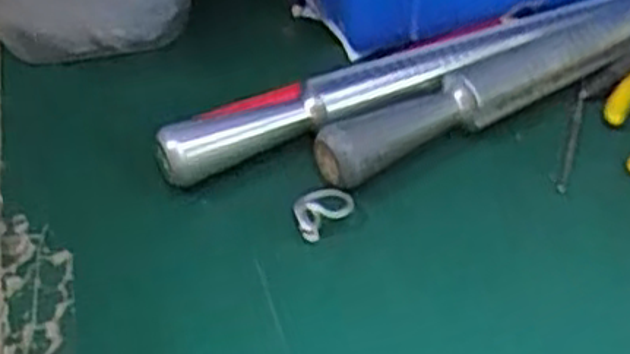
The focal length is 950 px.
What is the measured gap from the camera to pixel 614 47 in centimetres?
38.6

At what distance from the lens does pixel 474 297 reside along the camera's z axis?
1.032ft

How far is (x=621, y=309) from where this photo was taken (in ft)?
1.02

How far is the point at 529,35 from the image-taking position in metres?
0.39

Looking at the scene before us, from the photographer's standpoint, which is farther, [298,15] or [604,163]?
[298,15]

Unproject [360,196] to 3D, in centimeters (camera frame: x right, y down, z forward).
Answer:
(1.6, 0.7, 33.9)

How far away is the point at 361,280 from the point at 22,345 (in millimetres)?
113

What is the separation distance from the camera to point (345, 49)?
392 millimetres

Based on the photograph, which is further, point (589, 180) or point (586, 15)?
point (586, 15)

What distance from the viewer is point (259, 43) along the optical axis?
1.402 feet

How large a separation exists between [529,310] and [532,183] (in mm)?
53

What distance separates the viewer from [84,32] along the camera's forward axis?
0.40m

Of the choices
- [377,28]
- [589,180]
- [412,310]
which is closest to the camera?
[412,310]

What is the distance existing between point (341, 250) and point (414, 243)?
26 millimetres

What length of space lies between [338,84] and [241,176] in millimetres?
51

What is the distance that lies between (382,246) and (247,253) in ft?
0.16

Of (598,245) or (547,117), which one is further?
(547,117)

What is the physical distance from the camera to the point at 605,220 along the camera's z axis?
1.111 ft

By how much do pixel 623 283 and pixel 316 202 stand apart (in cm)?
10.8

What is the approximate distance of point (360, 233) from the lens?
0.33 metres

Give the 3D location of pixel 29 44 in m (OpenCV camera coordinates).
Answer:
(-0.119, -0.055, 0.400)

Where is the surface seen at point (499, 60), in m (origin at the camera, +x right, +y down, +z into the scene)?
(0.072, -0.045, 0.374)

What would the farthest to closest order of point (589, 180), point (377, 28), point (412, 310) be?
point (377, 28), point (589, 180), point (412, 310)
